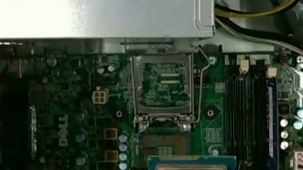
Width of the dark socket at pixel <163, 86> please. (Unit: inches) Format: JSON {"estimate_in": 1.8}
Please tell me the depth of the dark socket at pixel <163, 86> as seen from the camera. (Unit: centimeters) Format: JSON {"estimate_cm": 29.7}
